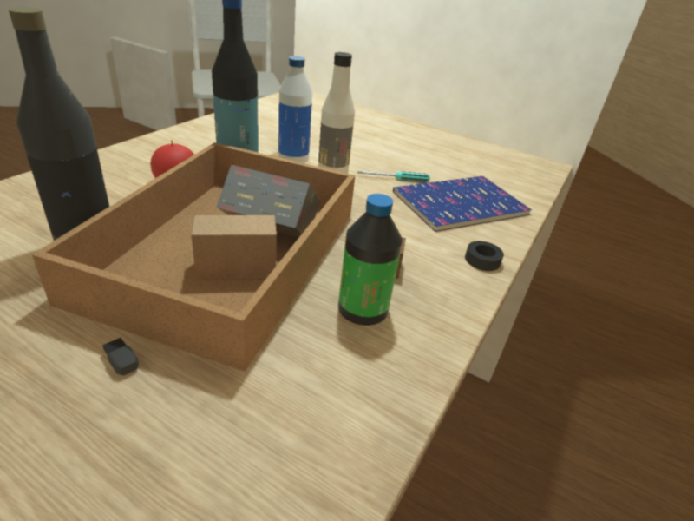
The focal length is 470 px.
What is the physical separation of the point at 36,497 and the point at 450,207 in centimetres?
70.0

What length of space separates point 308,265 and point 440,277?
0.645 feet

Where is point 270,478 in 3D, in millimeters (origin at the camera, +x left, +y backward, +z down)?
(68, -418, 193)

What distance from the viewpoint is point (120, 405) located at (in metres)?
0.463

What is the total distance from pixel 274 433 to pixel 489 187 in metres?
0.674

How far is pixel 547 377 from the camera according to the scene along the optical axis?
158.3 centimetres

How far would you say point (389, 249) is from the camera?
1.741 ft

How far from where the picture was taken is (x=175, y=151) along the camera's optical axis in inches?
31.02

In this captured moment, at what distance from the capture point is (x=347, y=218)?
0.796m

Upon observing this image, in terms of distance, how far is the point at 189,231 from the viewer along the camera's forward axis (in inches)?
28.26

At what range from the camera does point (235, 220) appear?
0.620 m

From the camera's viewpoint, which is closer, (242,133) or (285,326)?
(285,326)

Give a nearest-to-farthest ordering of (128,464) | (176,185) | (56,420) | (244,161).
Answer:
1. (128,464)
2. (56,420)
3. (176,185)
4. (244,161)

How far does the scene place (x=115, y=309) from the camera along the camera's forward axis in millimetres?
527

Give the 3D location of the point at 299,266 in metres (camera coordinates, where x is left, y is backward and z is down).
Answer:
(0.061, -0.605, 0.007)

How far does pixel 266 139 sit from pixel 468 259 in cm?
55.9

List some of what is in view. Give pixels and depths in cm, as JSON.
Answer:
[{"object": "screwdriver", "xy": [403, 175], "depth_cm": 93.7}, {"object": "bottle", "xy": [235, 85], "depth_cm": 76.9}]

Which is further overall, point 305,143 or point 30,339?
point 305,143
